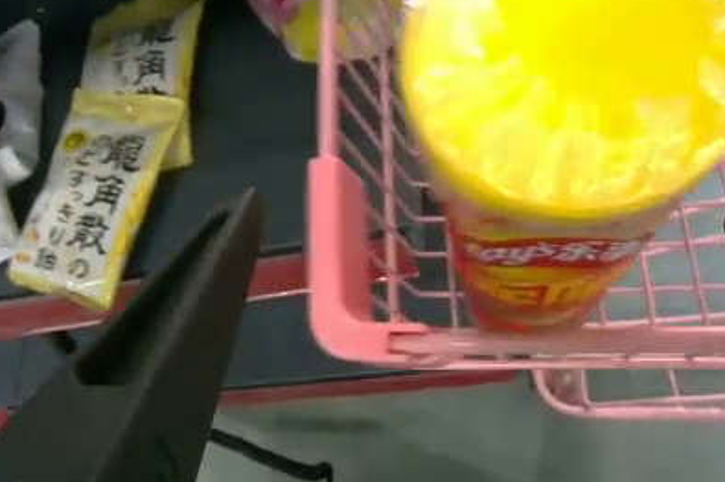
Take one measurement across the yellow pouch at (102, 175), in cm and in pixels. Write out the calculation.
True span: about 18.5 cm
Edges: (57, 294), (133, 94)
Span in the image = sqrt((133 - 57)^2 + (294 - 94)^2) = 214 px
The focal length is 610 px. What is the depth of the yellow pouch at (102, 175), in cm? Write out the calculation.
Distance = focal length * true span / span in the image = 610 * 18.5 / 214 = 52.7 cm
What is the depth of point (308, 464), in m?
0.933
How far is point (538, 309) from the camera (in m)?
0.193
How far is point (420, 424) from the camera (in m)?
0.902
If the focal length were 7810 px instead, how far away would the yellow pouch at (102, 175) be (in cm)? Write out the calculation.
Distance = focal length * true span / span in the image = 7810 * 18.5 / 214 = 675.2 cm
